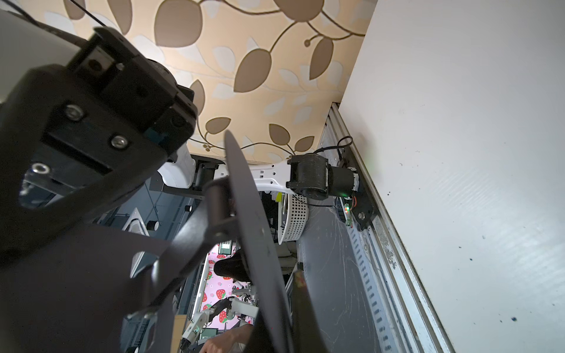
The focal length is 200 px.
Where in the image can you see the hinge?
(217, 196)

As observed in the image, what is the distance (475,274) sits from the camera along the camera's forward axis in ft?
0.654

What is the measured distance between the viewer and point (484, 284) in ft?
0.627

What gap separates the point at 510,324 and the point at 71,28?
966 mm

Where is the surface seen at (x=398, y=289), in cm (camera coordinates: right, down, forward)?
(16.4, 16.0, 29.2)

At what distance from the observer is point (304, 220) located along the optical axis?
756 millimetres

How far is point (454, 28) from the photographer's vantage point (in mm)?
248

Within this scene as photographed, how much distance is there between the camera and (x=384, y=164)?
35.7 centimetres

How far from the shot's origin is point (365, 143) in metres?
0.425

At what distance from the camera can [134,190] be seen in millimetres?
122

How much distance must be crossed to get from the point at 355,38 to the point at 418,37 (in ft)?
0.938

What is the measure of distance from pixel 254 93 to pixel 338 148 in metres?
0.324

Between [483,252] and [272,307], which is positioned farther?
[483,252]

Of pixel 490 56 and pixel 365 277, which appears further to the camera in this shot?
pixel 365 277

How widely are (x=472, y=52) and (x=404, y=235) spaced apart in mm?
229

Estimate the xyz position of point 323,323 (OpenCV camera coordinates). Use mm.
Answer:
(97, 373, 525)

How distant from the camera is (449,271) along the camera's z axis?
22.5 centimetres

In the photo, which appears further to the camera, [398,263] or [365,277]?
[365,277]
